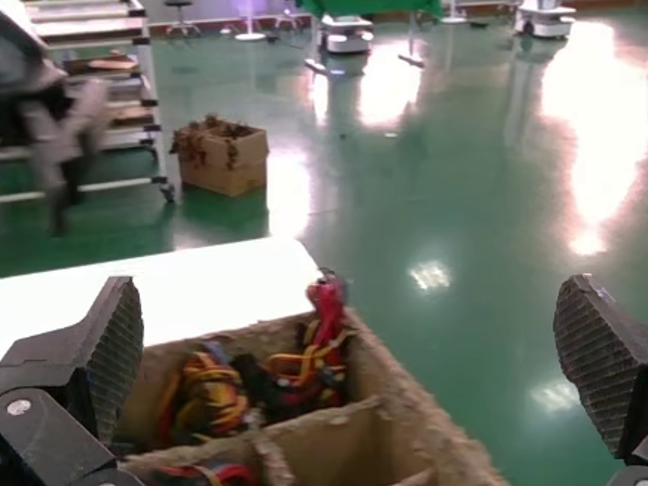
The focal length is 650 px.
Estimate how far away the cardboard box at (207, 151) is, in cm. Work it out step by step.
Real size ~ 46.2 cm
Edges: (174, 142), (264, 168)
Apparent size = sqrt((264 - 174)**2 + (168 - 142)**2) = 94 px
Depth = focal length * real size / apparent size = 650 * 46.2 / 94 = 319.5 cm
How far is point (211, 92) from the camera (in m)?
4.912
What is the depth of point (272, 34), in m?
6.739
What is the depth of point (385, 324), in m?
2.277
